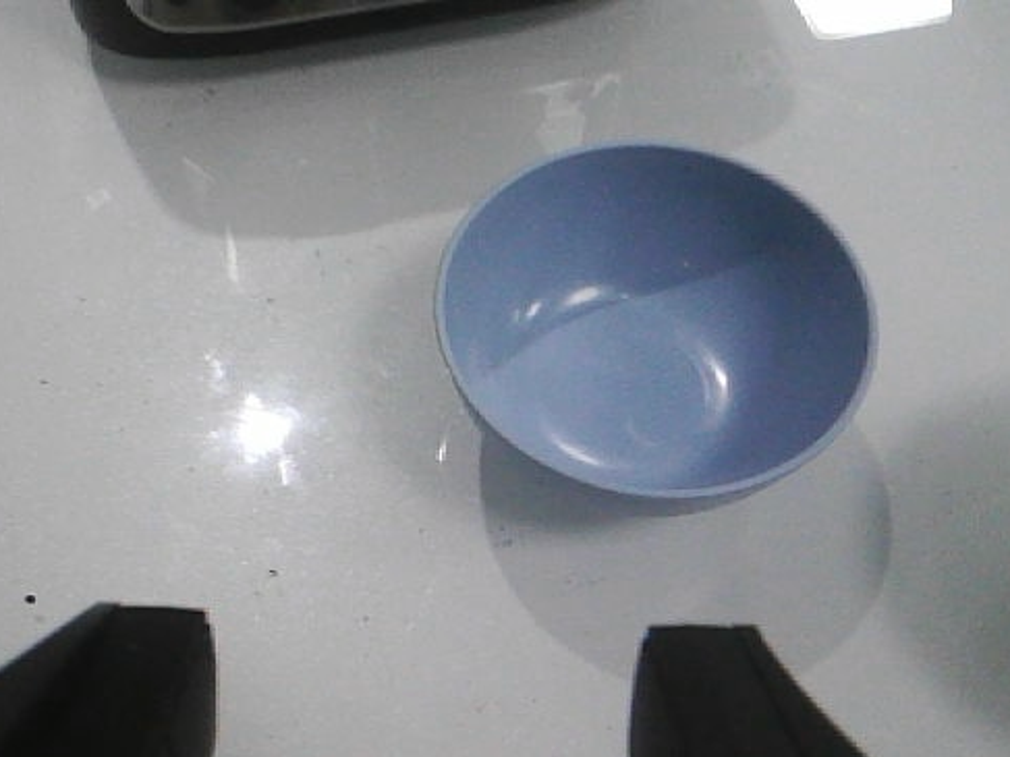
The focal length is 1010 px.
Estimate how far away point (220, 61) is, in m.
0.442
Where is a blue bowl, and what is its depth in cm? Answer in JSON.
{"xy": [656, 314], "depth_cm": 37.0}
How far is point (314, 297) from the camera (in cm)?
38.3
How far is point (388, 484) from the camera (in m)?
0.347
